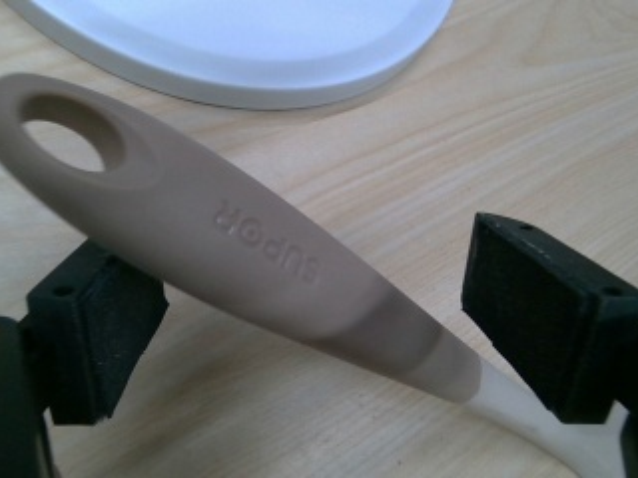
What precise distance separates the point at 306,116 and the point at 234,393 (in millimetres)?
99

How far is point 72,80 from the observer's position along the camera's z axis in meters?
0.132

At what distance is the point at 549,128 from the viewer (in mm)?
207

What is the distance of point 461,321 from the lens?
0.527 feet

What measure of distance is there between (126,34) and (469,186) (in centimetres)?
13.7

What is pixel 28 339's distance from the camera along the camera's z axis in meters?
0.067

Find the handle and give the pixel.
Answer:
[244,239]

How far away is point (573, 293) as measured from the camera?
77 mm

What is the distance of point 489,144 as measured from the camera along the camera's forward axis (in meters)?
0.190

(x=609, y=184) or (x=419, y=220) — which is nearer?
(x=419, y=220)

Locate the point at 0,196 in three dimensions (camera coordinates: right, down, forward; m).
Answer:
(-0.090, -0.012, 0.116)

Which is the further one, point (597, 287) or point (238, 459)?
point (238, 459)

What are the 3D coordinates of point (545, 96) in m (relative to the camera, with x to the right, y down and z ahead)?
(0.106, -0.067, 0.212)

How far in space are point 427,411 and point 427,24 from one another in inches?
5.84

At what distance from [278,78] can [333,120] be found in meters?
0.028

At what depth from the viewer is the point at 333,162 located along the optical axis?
159 millimetres

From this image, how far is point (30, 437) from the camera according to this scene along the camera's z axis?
0.154 ft

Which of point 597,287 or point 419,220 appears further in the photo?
point 419,220
